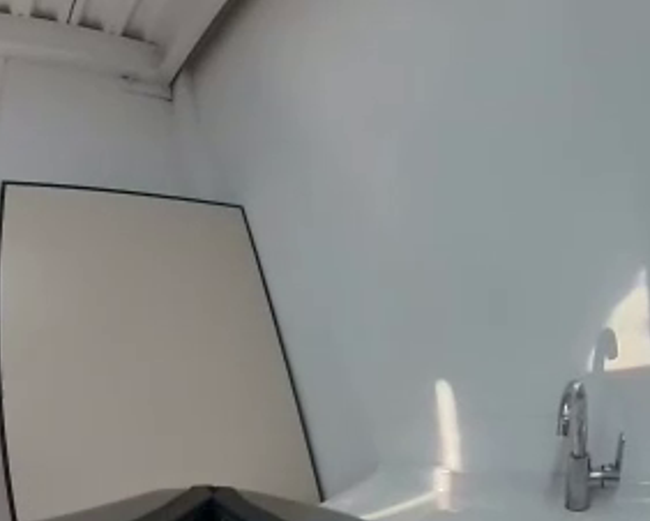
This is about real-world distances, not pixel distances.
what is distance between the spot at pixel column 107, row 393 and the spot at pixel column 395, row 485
81.6 cm
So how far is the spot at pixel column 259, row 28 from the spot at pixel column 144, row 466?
174.4 cm
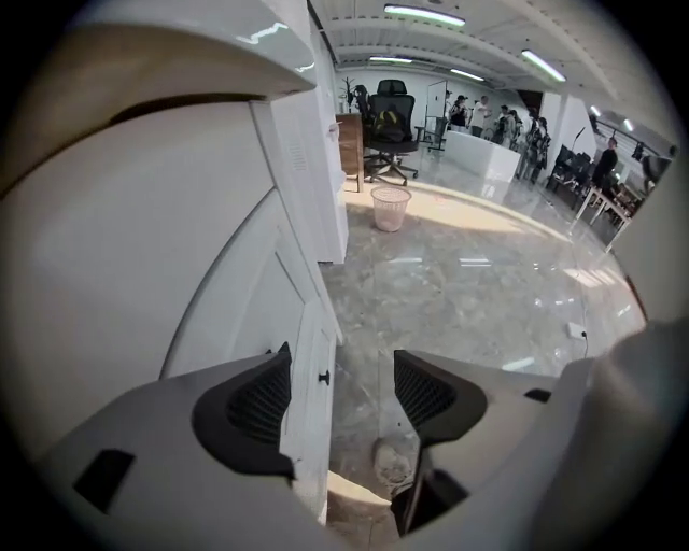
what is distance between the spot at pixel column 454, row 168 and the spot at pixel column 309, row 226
295.5 cm
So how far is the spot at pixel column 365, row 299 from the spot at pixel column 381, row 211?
61.8 cm
